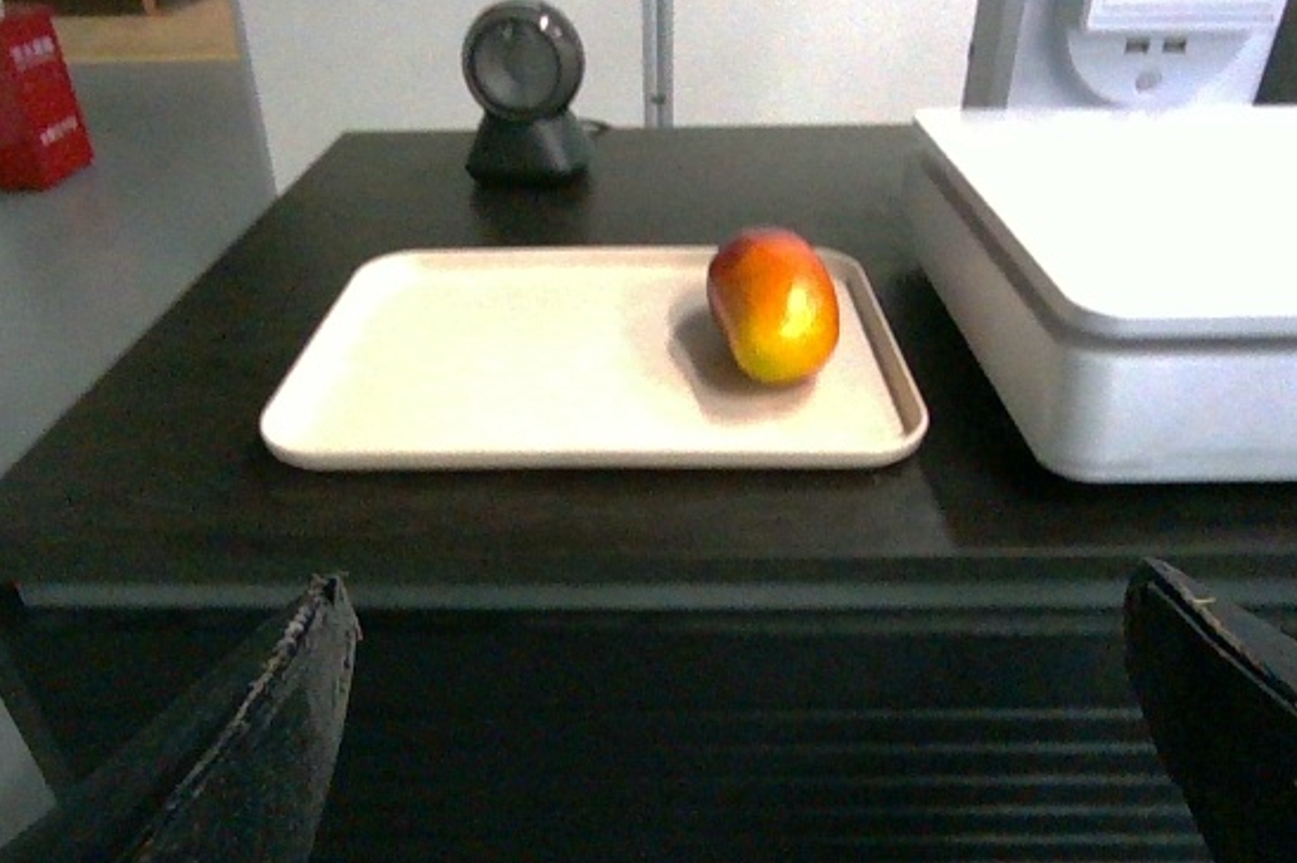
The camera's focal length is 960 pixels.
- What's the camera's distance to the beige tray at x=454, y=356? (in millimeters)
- I'd say 507 mm.
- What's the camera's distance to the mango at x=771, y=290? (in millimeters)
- I'd say 457 mm.
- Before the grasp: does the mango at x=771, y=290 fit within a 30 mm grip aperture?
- no
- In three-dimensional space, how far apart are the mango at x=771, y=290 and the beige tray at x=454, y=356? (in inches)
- roughly 6.8 in
